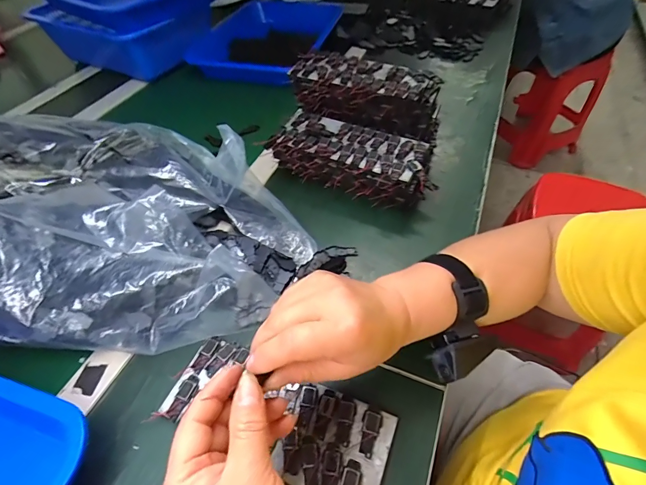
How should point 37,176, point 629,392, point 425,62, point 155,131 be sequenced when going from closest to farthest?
point 629,392 → point 37,176 → point 155,131 → point 425,62

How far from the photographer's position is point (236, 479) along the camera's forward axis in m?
0.18

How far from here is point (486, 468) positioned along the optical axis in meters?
0.35

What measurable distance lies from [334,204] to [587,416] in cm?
33.9

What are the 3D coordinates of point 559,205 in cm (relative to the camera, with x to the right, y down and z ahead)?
(67.8, -10.5, 99.7)

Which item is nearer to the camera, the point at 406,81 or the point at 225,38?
the point at 406,81

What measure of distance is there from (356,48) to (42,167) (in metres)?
0.68

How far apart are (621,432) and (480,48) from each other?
0.78 m

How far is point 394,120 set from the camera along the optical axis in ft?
1.61

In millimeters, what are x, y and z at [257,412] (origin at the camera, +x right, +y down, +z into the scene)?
(-39, 101, 207)

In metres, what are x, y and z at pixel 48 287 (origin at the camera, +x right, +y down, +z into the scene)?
(-0.253, 0.041, 0.320)

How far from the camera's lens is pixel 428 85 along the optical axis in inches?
18.77

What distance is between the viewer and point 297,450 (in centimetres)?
28.4

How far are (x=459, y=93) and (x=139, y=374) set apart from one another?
0.65 metres

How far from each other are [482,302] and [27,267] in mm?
409

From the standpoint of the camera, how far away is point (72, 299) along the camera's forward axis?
0.31 m

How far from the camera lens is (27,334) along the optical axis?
12.38 inches

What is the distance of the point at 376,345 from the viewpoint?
0.23m

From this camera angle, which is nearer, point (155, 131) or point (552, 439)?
point (552, 439)

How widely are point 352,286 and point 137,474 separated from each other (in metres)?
0.24

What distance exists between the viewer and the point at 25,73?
1.69 meters

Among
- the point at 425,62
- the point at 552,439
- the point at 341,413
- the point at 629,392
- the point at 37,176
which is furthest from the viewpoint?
the point at 425,62

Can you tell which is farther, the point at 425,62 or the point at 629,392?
the point at 425,62
